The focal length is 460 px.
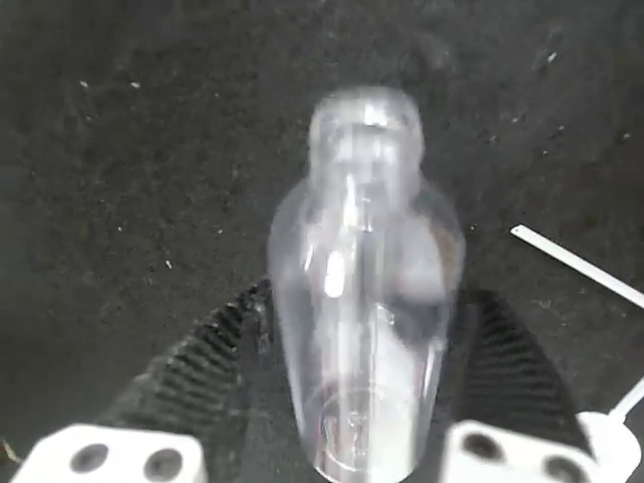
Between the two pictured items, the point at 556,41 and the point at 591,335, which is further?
the point at 591,335

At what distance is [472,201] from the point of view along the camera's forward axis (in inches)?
5.02

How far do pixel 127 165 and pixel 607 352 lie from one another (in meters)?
0.162

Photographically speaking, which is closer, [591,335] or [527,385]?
[527,385]

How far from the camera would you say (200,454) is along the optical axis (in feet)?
0.250

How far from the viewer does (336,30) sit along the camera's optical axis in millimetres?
108

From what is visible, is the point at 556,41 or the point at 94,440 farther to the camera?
the point at 556,41

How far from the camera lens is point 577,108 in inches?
4.49

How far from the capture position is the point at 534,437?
78 millimetres

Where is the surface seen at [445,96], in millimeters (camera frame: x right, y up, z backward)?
(32, 35, -114)

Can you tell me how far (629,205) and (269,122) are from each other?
10.1 cm

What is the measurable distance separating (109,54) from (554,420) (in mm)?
125

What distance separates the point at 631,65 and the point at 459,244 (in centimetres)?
6.0

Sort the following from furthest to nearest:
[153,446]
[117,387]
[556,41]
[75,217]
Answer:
[117,387]
[75,217]
[556,41]
[153,446]

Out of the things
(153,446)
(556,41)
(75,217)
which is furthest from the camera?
(75,217)

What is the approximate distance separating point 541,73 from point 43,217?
0.141 meters

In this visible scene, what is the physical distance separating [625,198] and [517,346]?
58 millimetres

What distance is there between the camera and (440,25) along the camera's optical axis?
0.348 ft

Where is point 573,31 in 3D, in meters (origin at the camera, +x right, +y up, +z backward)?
(0.059, 0.047, -0.105)

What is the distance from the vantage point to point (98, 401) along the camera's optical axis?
0.175m

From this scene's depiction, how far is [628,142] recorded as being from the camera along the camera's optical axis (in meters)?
0.118

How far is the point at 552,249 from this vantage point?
0.133m

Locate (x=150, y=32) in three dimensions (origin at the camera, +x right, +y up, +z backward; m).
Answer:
(-0.040, 0.048, -0.110)
